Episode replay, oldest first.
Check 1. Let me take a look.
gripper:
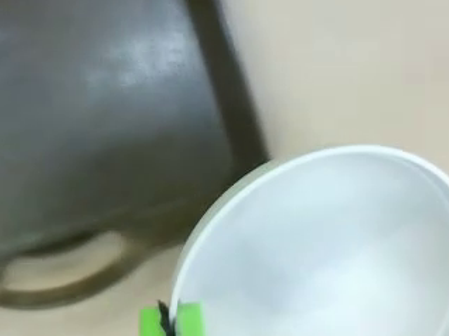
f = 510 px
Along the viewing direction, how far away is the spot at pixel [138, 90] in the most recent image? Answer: 30.9 cm.
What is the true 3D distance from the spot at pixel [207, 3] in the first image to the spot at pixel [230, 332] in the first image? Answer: 21.1 cm.
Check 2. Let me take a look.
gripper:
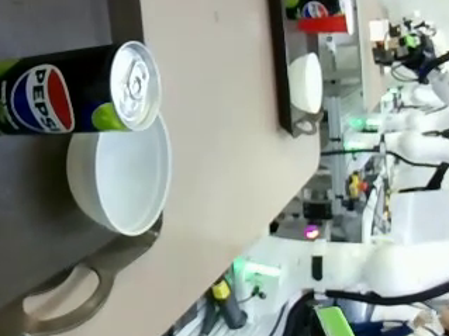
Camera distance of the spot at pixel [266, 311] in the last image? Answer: 123.2 cm.
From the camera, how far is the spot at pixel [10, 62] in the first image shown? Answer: 27.9 cm.
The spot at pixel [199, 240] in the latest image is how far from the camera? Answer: 63.9 cm.
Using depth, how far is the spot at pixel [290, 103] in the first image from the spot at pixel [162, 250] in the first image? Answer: 13.2 cm.
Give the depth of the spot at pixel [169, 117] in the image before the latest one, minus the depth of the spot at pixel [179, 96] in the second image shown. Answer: -26.7 cm.
